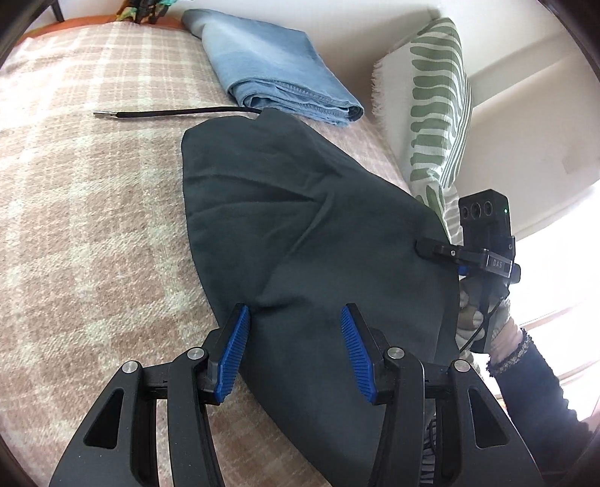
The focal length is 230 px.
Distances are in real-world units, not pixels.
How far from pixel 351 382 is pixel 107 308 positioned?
0.500 feet

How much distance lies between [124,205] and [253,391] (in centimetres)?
13.8

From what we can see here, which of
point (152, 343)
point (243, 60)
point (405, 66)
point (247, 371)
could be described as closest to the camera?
point (152, 343)

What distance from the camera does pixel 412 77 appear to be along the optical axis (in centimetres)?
42.5

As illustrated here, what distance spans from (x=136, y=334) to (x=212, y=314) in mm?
48

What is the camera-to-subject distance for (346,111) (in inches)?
12.63

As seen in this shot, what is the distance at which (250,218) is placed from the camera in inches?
5.63

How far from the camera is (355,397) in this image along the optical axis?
0.412ft

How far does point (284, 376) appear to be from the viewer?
0.386 feet

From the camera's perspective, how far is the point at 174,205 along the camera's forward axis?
134 millimetres

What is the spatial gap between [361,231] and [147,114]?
20.1cm

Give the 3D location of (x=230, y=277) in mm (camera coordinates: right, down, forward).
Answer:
(-40, 19, 129)

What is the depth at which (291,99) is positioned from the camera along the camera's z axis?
239mm

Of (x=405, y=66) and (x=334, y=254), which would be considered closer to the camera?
(x=334, y=254)

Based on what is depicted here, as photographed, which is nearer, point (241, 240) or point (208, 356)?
point (208, 356)

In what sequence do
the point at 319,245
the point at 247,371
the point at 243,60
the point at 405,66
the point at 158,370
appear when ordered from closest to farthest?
the point at 158,370 < the point at 247,371 < the point at 319,245 < the point at 243,60 < the point at 405,66

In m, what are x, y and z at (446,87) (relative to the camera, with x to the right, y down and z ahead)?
(0.368, -0.395, 0.398)

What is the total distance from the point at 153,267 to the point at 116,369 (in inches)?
2.50

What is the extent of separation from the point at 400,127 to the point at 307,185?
0.486 metres

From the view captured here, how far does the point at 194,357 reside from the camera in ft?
0.220

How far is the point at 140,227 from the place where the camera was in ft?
0.378

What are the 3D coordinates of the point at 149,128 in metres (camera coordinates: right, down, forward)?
(-0.117, -0.091, 0.137)

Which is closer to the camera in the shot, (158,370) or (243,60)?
(158,370)
